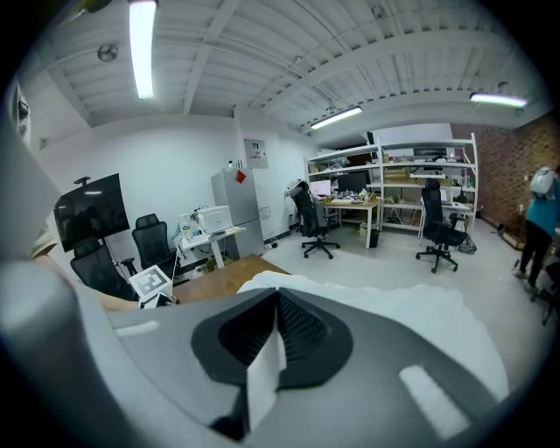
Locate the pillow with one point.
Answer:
(429, 311)

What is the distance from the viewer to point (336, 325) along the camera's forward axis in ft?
0.234
